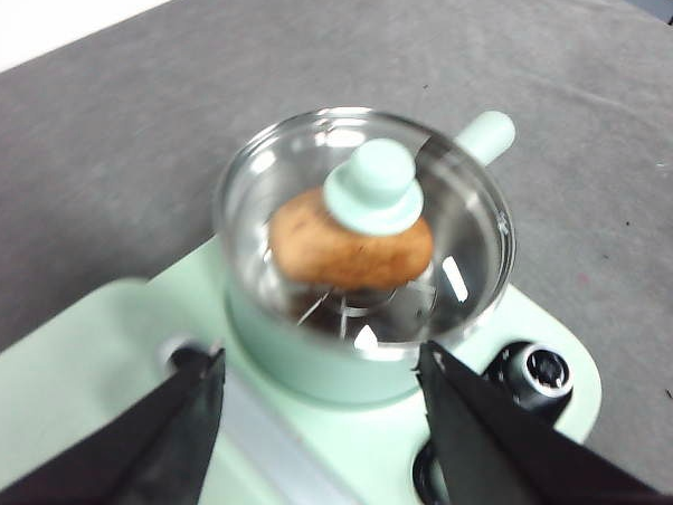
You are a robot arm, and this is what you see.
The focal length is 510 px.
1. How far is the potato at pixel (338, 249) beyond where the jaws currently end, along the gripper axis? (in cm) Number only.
14.5
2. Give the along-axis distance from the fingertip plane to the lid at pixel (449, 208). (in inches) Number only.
7.4
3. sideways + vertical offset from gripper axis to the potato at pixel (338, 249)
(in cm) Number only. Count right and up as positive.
0.7, -3.0
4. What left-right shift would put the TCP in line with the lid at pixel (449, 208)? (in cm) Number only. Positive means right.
7.5
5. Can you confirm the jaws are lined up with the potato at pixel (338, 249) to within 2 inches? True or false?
True.
